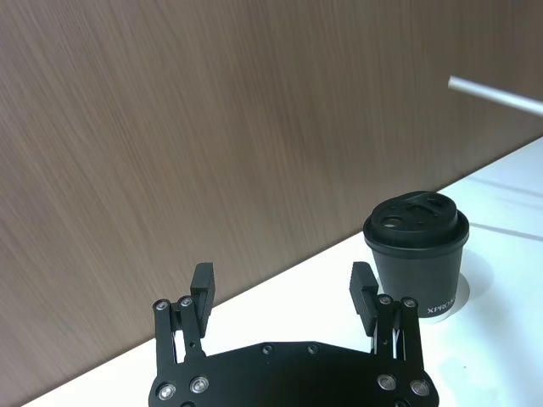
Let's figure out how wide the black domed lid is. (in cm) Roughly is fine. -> 8
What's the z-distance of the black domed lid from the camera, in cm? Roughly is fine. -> 28
